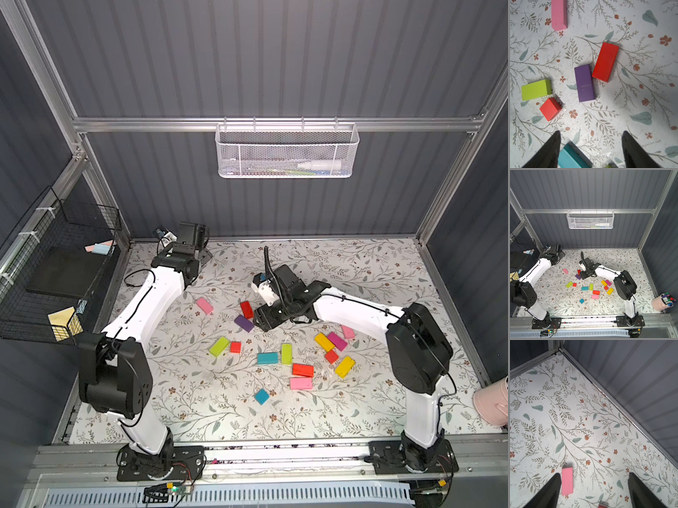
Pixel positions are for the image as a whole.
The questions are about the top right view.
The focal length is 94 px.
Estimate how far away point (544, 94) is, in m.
0.183
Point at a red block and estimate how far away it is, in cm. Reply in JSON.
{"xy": [605, 61], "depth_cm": 16.1}
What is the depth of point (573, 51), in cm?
19.2
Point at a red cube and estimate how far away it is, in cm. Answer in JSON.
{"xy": [550, 109], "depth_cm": 17.8}
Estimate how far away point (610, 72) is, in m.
0.162
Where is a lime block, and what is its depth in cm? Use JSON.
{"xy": [536, 89], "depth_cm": 18.7}
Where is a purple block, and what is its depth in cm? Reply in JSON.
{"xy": [585, 82], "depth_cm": 16.7}
